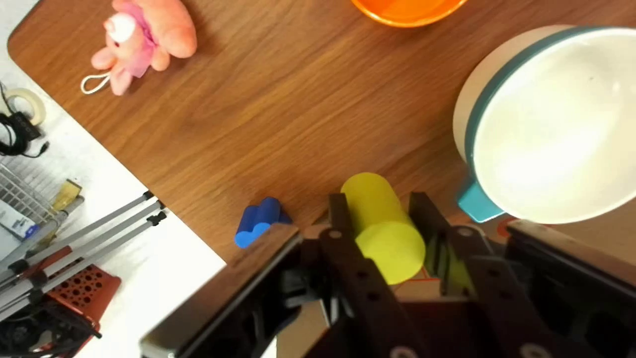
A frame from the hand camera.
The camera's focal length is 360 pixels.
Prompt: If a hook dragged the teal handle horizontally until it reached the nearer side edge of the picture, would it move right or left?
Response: Right

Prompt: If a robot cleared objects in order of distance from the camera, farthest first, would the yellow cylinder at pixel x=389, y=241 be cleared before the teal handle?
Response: No

